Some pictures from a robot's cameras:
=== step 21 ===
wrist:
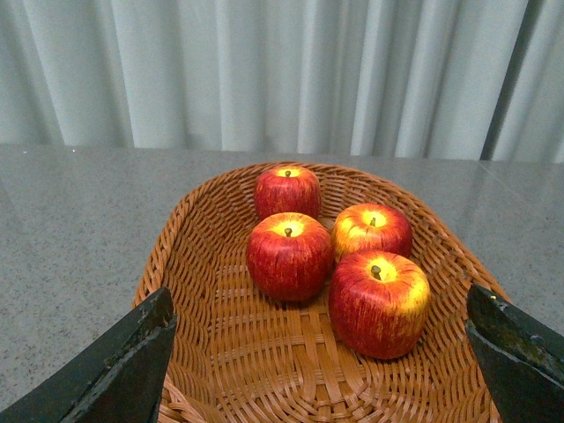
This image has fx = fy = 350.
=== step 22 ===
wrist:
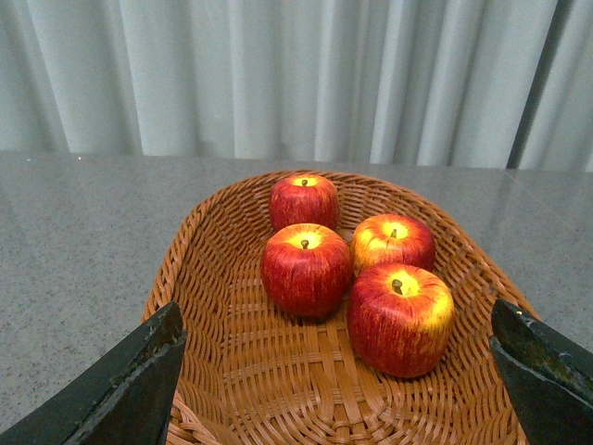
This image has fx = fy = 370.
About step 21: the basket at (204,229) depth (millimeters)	342
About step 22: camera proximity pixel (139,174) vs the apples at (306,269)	apples at (306,269)
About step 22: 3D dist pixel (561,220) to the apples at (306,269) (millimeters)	408
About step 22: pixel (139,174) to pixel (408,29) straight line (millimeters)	472
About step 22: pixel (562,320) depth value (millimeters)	318
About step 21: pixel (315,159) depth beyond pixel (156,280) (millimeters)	397
